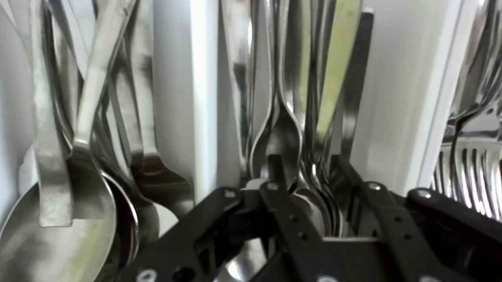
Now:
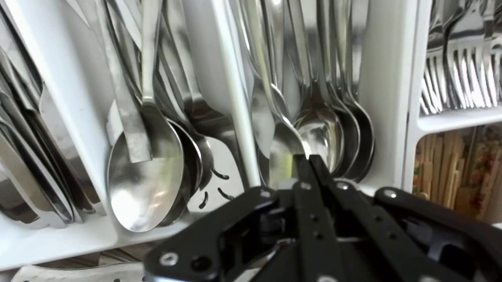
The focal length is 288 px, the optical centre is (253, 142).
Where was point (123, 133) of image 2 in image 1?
[37, 185]
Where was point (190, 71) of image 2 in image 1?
[147, 118]
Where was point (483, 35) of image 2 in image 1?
[496, 138]
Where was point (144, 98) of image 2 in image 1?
[76, 142]
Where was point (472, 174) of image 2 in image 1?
out of view
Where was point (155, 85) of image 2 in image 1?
[97, 131]
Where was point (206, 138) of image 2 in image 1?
[154, 206]
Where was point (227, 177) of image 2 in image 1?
hidden
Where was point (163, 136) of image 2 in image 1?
[93, 194]
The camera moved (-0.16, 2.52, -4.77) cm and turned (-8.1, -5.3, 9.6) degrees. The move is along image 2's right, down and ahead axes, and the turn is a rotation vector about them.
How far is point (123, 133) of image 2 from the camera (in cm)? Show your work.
Match in image 1: (37, 185)
Lens distortion: small
Without the rotation = (37, 185) rotated by (8.1, 5.3, -9.6) degrees = (85, 173)
Shift in y = 173 - 133 = 40 px
Pixels from centre = 173 - 142 = 31 px
Depth = (focal length * move down - pixels from centre * move ahead) / shift = (288 * 2.52 - 31 * (-4.77)) / 40 = (725.76 - (-147.87)) / 40 = 873.63 / 40 = 21.8 cm
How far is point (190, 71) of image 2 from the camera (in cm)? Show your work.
Match in image 1: (147, 118)
Lens distortion: small
Without the rotation = (147, 118) rotated by (8.1, 5.3, -9.6) degrees = (169, 94)
Shift in y = 94 - 71 = 23 px
Pixels from centre = 94 - 142 = -48 px
Depth = (focal length * move down - pixels from centre * move ahead) / shift = (288 * 2.52 - (-48) * (-4.77)) / 23 = (725.76 - 228.96) / 23 = 496.8 / 23 = 21.6 cm
